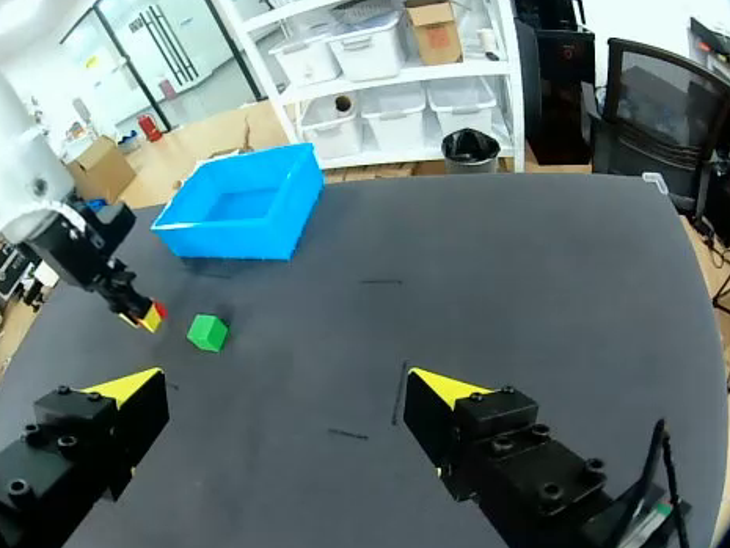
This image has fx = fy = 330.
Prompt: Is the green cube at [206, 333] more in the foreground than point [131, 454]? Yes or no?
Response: No

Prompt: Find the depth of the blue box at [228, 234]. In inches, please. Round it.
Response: Approximately 15in

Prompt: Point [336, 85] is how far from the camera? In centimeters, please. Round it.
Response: Approximately 127cm

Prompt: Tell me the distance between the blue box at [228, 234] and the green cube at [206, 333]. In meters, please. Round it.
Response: Approximately 0.13m

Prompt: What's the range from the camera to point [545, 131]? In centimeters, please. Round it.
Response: Approximately 135cm

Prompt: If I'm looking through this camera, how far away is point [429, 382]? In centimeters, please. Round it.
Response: Approximately 10cm

